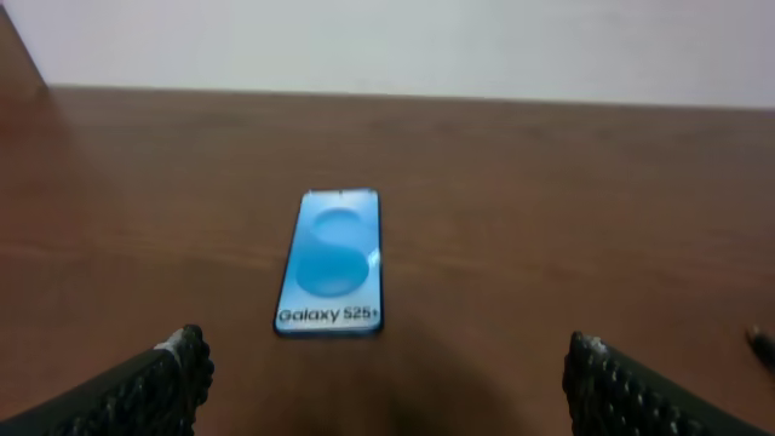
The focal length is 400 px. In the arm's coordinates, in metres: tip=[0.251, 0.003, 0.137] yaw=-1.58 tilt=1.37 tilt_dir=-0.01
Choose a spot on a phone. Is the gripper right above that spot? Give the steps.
Phone: at (329, 302)
Spot straight below the gripper: below the picture
Gap right in the picture ≈ -0.041 m
Gap up in the picture ≈ 0.129 m
Picture right, in the arm's axes = (cos(yaw), sin(yaw)) = (cos(-1.58), sin(-1.58)) = (-0.009, -1.000)
Picture up, in the arm's axes = (-sin(yaw), cos(yaw)) = (1.000, -0.009)
Move = gap right × picture right + gap up × picture up = -0.041 × (-0.009, -1.000) + 0.129 × (1.000, -0.009) = (0.129, 0.040) m
New position = tip + move = (0.251, 0.003) + (0.129, 0.040) = (0.380, 0.043) m
Length of the move = √(0.129² + 0.040²) = 0.135 m
Lined up (within 0.02 m)? 0.135 ≥ 0.02, so no
